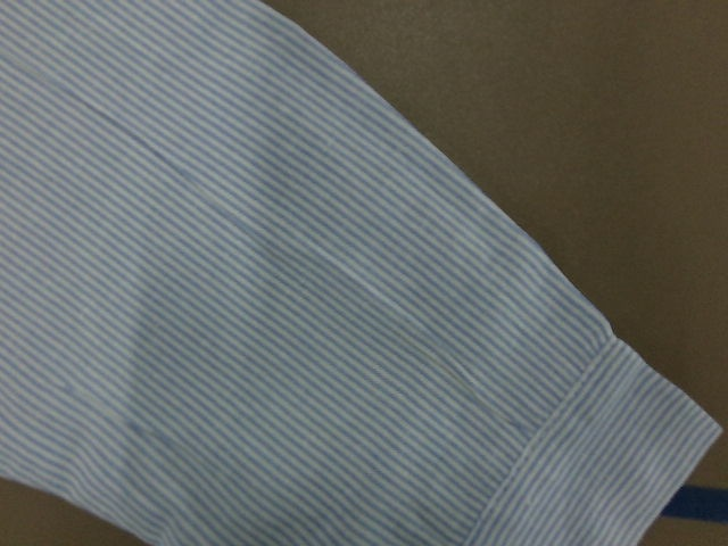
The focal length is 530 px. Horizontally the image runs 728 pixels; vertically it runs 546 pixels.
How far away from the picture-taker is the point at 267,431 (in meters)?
0.148

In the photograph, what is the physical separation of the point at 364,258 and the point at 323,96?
4.7cm

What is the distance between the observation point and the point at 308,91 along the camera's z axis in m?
0.146

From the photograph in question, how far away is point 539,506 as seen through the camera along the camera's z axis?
0.149 m

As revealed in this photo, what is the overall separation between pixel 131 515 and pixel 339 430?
0.064 meters

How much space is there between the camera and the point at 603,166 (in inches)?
5.83

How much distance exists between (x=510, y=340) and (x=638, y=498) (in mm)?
59

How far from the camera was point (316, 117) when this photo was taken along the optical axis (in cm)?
14.6

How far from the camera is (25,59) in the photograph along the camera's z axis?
0.477 feet

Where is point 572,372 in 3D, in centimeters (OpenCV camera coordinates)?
(5.9, 2.9, 14.9)

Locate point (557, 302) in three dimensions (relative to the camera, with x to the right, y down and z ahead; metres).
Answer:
(0.054, 0.009, 0.148)

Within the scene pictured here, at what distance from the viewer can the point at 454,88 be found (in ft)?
0.482

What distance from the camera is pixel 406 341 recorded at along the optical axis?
14.8cm

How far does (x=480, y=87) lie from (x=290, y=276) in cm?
7.5

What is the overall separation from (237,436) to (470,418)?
6.6 cm

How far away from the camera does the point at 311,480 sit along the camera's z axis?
14.9 centimetres

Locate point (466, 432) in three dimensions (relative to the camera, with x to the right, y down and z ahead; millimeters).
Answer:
(29, 46, 149)

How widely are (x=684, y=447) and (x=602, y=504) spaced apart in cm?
2.9
